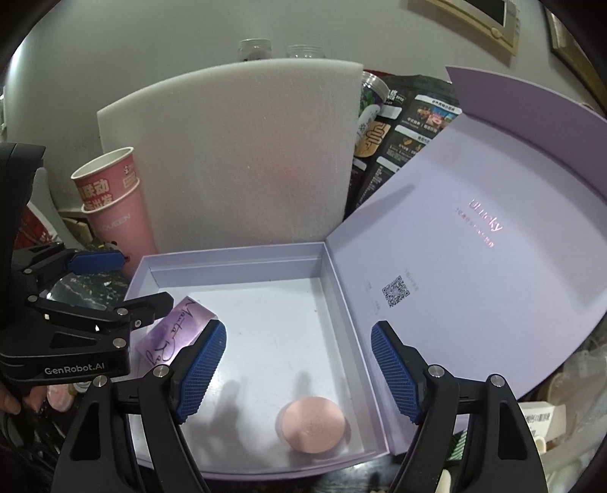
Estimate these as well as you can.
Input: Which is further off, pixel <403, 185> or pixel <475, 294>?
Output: That would be pixel <403, 185>.
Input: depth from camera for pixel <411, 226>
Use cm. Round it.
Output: 18 cm from the camera.
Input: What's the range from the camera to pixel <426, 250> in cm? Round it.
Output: About 16 cm from the camera.
